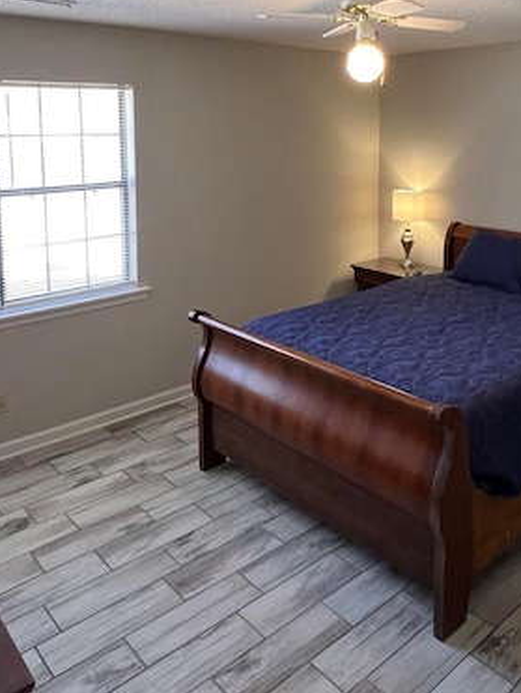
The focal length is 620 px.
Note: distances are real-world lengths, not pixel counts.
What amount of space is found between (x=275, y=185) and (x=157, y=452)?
1926 millimetres

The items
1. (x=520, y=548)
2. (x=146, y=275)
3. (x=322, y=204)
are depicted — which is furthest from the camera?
(x=322, y=204)

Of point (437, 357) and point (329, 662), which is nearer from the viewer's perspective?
point (329, 662)

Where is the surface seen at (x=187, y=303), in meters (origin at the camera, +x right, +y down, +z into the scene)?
(-0.45, -0.34, 4.20)

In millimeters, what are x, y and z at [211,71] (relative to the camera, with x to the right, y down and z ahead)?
(-317, -1800, 3802)

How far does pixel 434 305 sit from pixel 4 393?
2436mm

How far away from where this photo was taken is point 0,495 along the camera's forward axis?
134 inches

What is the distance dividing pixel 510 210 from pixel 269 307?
1875 millimetres

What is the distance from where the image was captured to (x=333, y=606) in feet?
8.50

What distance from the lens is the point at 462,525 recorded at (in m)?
2.32

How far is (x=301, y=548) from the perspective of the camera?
9.51 ft

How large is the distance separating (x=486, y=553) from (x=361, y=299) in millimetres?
1751

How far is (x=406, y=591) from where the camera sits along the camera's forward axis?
264cm

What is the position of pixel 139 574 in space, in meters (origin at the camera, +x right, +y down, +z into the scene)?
(-0.45, 0.82, 2.81)

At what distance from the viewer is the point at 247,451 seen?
3258 mm

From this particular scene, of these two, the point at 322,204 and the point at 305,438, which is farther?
the point at 322,204

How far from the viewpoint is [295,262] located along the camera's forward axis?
468cm

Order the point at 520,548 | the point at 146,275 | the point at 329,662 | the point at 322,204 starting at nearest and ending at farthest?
the point at 329,662 → the point at 520,548 → the point at 146,275 → the point at 322,204

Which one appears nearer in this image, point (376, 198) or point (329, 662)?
point (329, 662)

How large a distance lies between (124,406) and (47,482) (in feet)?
2.34

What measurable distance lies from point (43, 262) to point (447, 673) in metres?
2.78

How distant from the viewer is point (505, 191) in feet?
13.8

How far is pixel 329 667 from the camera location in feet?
7.68
